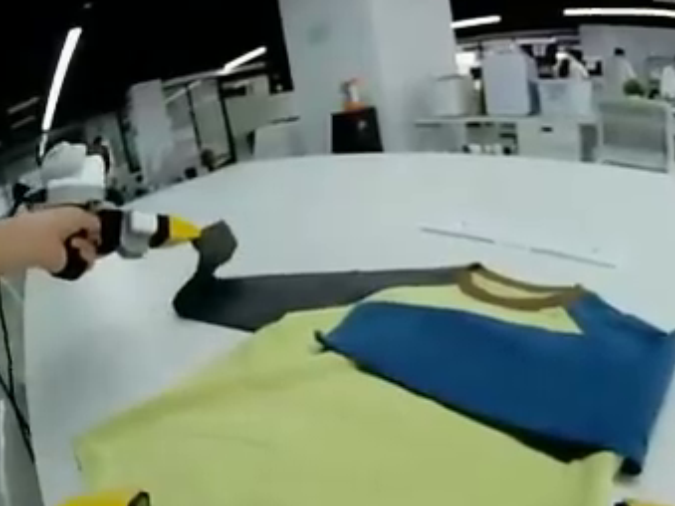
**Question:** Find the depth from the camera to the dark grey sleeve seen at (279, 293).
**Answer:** The depth is 0.499m.

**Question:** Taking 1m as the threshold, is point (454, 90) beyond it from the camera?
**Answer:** yes

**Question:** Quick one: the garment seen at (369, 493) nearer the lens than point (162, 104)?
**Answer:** yes

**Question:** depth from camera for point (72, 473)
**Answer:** Roughly 0.262m from the viewpoint.

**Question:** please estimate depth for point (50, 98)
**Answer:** The camera is 4.190m from point (50, 98).

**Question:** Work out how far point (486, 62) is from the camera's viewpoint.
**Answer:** Its depth is about 2.327m.

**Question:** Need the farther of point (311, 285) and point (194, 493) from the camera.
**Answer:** My answer is point (311, 285).

